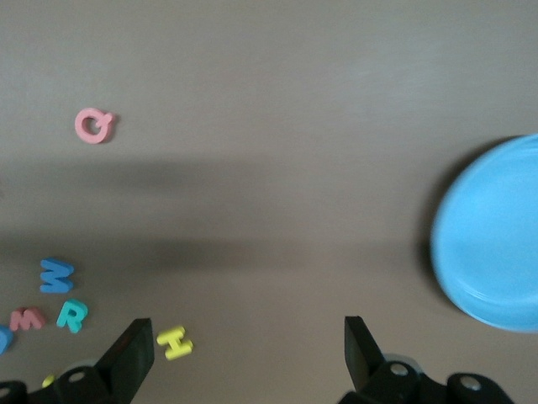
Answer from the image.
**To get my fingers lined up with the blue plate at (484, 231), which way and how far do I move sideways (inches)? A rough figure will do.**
right 9 in

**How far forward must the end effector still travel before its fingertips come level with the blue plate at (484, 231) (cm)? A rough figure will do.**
16 cm

